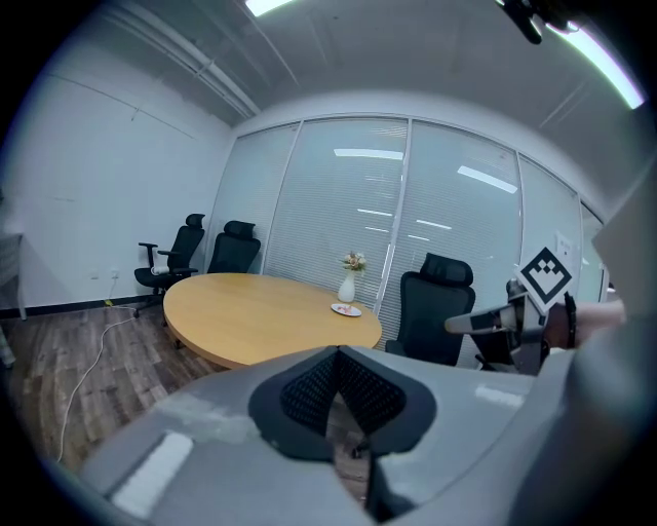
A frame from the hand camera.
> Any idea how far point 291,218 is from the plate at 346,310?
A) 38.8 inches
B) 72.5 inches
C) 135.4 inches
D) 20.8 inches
A)
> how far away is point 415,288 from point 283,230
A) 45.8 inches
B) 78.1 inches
A)
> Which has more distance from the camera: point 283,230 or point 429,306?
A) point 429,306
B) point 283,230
B)
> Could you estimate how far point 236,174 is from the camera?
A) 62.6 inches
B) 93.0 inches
A)
